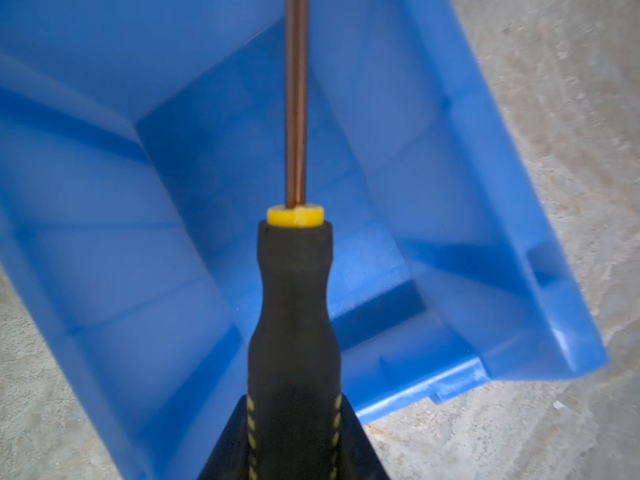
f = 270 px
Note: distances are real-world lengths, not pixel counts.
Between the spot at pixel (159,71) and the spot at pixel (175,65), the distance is 1.0 cm.
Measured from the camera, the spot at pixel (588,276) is 19.3 cm away.
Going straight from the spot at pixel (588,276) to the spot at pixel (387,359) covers 14.7 cm.
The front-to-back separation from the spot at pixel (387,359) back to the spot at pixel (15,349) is 3.5 cm.
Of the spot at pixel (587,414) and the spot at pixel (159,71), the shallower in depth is the spot at pixel (159,71).
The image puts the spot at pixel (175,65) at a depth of 15.9 cm.
